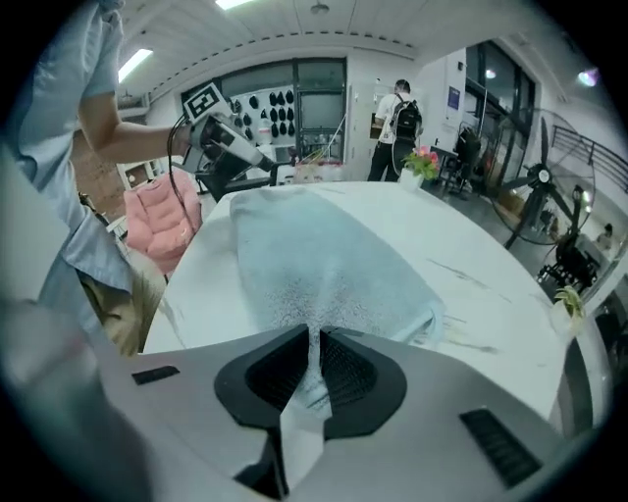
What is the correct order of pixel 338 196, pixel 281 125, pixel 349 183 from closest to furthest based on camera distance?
pixel 338 196 → pixel 349 183 → pixel 281 125

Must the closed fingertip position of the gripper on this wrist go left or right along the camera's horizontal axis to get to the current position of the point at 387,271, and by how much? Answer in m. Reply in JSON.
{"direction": "right", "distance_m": 0.097}

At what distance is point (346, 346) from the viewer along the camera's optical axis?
0.073m

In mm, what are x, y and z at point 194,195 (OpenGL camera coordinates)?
(-978, 473, -966)

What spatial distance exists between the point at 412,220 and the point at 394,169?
175.2 centimetres

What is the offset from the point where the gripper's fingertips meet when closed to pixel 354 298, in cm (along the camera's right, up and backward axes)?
(4.7, 0.7, -3.8)

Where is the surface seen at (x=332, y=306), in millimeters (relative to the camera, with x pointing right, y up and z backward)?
(16, -50, -136)

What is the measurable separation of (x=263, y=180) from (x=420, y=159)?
0.616 metres

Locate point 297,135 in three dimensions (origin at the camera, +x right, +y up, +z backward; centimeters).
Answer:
(-34.3, 234.1, -247.5)

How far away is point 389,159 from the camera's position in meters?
1.523

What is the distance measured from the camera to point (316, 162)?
2515mm

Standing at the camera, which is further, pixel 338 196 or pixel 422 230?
pixel 338 196

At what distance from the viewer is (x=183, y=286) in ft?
0.526

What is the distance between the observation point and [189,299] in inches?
5.82

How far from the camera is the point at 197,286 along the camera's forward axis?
0.162 m

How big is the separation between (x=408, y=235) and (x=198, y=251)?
0.368 m

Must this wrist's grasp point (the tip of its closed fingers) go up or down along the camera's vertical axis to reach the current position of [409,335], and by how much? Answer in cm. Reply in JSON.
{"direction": "down", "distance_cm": 3.0}

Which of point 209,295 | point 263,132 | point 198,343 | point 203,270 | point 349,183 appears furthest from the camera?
point 263,132

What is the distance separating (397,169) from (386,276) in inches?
75.96

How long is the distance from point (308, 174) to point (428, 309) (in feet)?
9.148

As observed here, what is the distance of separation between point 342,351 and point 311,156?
3262 mm

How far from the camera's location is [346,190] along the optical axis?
403mm

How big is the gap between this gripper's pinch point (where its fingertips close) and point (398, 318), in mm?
95

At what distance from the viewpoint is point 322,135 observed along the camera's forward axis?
2456 millimetres

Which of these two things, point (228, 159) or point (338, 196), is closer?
point (228, 159)

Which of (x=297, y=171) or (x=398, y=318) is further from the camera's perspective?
(x=297, y=171)

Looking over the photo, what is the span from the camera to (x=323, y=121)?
2.286 metres
